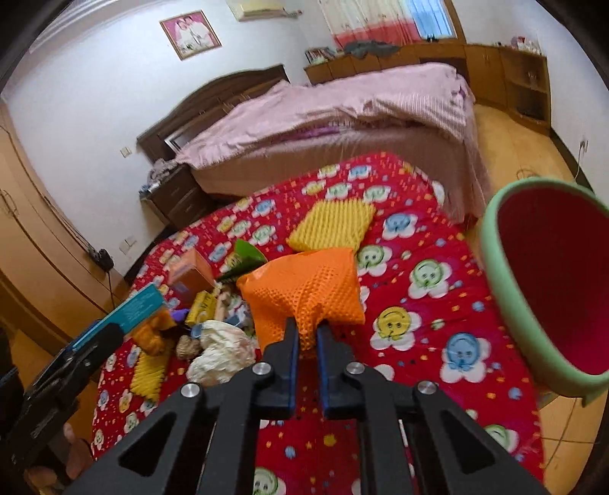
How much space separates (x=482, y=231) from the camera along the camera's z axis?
0.165 m

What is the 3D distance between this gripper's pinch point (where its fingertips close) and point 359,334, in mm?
64

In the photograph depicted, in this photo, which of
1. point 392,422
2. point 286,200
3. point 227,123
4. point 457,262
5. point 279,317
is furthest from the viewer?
point 227,123

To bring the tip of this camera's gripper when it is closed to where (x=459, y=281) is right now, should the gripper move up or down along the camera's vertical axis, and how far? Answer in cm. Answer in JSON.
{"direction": "up", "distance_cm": 2.3}

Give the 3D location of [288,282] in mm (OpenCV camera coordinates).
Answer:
(-10, 10, 135)

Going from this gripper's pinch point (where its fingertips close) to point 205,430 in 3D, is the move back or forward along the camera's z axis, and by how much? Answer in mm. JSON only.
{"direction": "back", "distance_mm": 73}

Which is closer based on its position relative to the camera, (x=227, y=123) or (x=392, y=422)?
(x=392, y=422)

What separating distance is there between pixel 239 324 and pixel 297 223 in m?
0.155

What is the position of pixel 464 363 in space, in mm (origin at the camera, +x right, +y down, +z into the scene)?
(109, 68, 123)

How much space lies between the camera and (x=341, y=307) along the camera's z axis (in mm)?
120

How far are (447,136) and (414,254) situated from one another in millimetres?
627

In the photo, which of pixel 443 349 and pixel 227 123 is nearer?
pixel 443 349

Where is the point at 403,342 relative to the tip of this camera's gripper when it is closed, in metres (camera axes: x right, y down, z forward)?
(0.071, 0.021, 0.026)

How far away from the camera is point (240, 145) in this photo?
1216mm

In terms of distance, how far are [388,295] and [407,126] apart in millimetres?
718

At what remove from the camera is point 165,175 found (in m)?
1.549

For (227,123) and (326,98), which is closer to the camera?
(326,98)

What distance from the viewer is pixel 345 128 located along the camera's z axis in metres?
0.794

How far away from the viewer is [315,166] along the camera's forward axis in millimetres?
957

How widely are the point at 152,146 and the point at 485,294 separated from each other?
2363 mm

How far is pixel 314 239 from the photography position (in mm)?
246

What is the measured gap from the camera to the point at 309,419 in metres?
0.143

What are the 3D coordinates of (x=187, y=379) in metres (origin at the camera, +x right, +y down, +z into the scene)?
(-0.126, 0.123, 0.205)

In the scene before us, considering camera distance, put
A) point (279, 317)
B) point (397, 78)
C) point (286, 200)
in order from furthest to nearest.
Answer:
1. point (397, 78)
2. point (286, 200)
3. point (279, 317)

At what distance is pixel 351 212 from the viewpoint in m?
0.248

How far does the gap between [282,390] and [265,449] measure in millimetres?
118

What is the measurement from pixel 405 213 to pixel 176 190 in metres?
1.872
